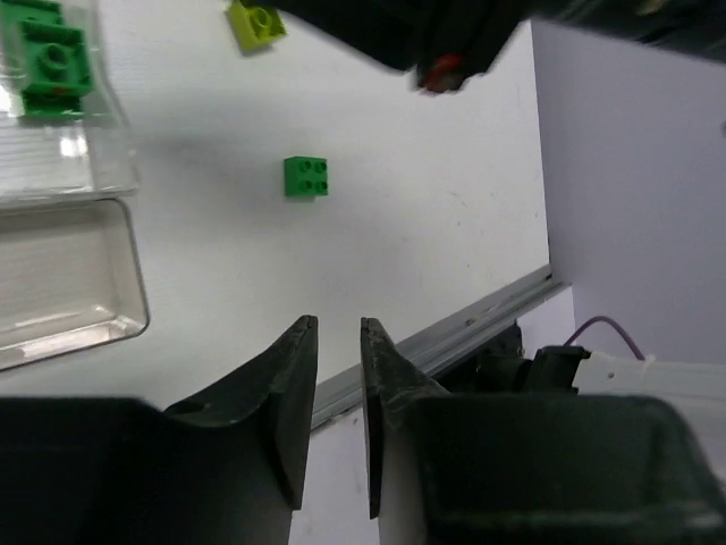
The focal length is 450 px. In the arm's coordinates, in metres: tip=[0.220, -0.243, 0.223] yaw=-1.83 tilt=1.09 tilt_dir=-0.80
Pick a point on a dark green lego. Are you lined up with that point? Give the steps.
Dark green lego: at (306, 173)
Where the gripper would land if it went straight down: (138, 297)
Offset right in the picture ≈ 0.128 m
Offset up in the picture ≈ 0.098 m
Picture right, in the arm's axes = (cos(yaw), sin(yaw)) = (cos(-1.83), sin(-1.83)) = (-0.256, -0.967)
Picture up, in the arm's axes = (-sin(yaw), cos(yaw)) = (0.967, -0.256)
Move = offset right × picture right + offset up × picture up = 0.128 × (-0.256, -0.967) + 0.098 × (0.967, -0.256) = (0.062, -0.149) m
Goal = tip + move = (0.220, -0.243) + (0.062, -0.149) = (0.282, -0.392) m
Distance to move = √(0.062² + (-0.149)²) = 0.161 m
Lined up (within 0.02 m)? 0.161 ≥ 0.02, so no
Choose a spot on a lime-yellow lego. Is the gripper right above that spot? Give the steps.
Lime-yellow lego: at (258, 27)
Where the gripper would land if it went straight down: (138, 297)
Offset right in the picture ≈ 0.080 m
Offset up in the picture ≈ 0.199 m
Picture right, in the arm's axes = (cos(yaw), sin(yaw)) = (cos(-1.83), sin(-1.83)) = (-0.256, -0.967)
Picture up, in the arm's axes = (-sin(yaw), cos(yaw)) = (0.967, -0.256)
Move = offset right × picture right + offset up × picture up = 0.080 × (-0.256, -0.967) + 0.199 × (0.967, -0.256) = (0.172, -0.128) m
Goal = tip + move = (0.220, -0.243) + (0.172, -0.128) = (0.392, -0.371) m
Distance to move = √(0.172² + (-0.128)²) = 0.214 m
Lined up (within 0.02 m)? 0.214 ≥ 0.02, so no
